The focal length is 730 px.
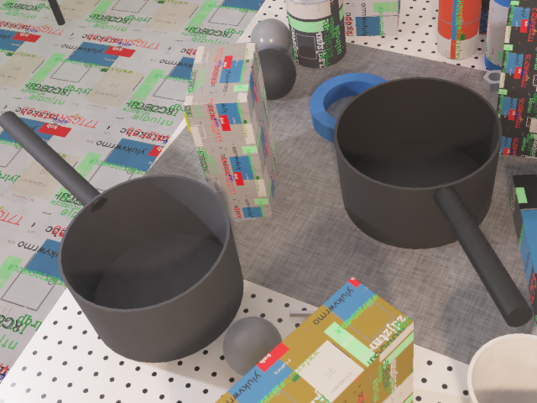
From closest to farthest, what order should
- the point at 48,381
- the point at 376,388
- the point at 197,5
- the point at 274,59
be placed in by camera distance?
1. the point at 376,388
2. the point at 48,381
3. the point at 274,59
4. the point at 197,5

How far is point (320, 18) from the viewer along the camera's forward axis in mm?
931

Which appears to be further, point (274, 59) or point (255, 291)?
point (274, 59)

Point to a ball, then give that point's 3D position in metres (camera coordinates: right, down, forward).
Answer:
(277, 73), at (0.011, -0.160, 0.918)

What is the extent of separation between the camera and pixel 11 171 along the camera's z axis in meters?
2.139

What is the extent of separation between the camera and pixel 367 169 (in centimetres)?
85.3

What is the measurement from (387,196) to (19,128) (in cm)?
41.0

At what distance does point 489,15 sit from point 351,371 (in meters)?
0.562

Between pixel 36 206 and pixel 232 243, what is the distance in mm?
1453

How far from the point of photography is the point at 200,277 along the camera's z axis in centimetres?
78.2

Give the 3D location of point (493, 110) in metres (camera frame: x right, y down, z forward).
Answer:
(0.233, -0.094, 0.758)

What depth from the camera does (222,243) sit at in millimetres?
799

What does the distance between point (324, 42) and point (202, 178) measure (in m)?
0.247

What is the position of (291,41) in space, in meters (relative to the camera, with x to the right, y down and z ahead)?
(0.031, -0.216, 0.991)

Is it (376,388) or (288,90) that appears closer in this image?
(376,388)

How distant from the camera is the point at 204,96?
0.717 metres

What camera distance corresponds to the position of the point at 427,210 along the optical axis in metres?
0.722

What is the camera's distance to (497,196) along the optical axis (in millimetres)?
804
